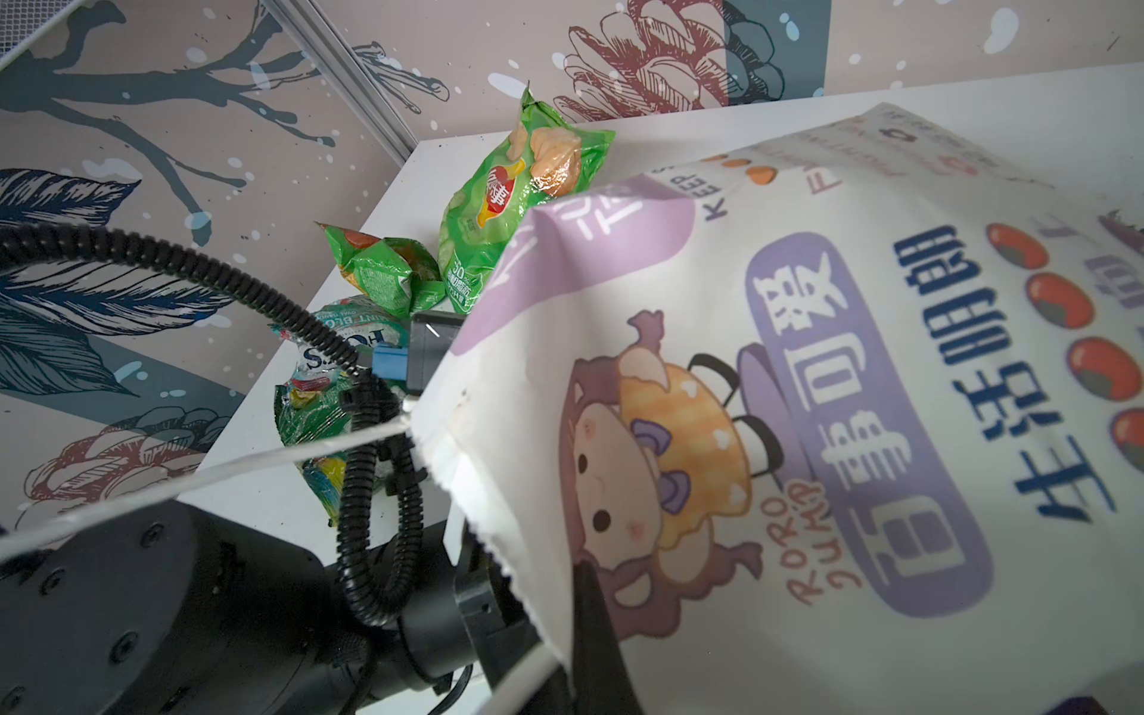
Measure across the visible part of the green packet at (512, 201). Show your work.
Real size ≈ 18.0 cm
Opposite edges: (448, 296), (567, 123)
Apparent size = √((567 − 448)² + (296 − 123)²) = 210 px
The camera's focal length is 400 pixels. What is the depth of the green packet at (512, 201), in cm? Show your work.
Distance from the camera = focal length × real size / apparent size = 400 × 18.0 / 210 = 34.3 cm
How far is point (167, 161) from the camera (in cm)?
49.2
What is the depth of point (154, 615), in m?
0.10
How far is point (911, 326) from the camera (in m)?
0.11
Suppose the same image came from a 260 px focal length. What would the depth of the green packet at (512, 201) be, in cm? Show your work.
Distance from the camera = focal length × real size / apparent size = 260 × 18.0 / 210 = 22.3 cm
